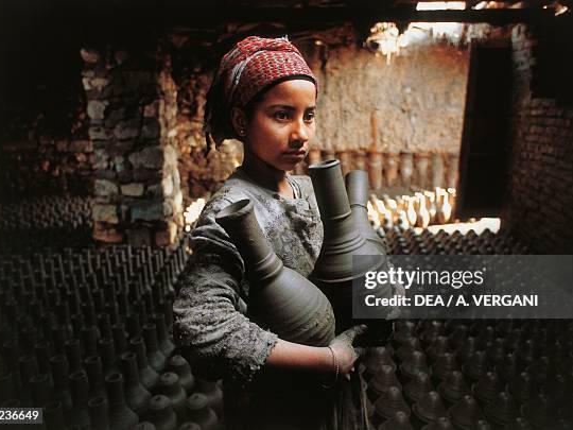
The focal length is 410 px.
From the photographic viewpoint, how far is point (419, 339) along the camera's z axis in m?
2.72

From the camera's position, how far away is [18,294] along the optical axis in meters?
2.81

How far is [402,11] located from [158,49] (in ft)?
8.45

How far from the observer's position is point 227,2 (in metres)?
3.89

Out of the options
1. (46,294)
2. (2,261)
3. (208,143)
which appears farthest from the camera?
(2,261)

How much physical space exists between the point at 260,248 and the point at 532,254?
180 inches

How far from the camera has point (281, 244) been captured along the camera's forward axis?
1058 millimetres

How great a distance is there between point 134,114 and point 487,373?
13.3 feet

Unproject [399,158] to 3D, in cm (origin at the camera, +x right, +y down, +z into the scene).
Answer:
(219, -109, 792)

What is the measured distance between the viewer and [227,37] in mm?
6428

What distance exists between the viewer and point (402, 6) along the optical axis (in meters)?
3.70

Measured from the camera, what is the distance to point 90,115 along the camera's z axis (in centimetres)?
448

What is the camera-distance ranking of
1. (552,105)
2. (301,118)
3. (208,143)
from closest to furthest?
1. (301,118)
2. (208,143)
3. (552,105)

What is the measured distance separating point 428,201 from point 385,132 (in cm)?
156

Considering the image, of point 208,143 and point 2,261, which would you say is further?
point 2,261

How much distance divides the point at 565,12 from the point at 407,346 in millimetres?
3369

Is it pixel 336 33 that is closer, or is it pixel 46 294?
pixel 46 294

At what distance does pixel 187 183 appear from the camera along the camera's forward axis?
7880mm

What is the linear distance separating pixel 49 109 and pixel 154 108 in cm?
517

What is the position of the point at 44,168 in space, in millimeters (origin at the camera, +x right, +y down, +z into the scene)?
(-4914, -947, 8443)

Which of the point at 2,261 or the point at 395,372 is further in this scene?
the point at 2,261

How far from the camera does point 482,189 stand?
5348mm

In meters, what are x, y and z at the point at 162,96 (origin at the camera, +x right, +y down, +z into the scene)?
(-1.38, -1.33, 4.64)
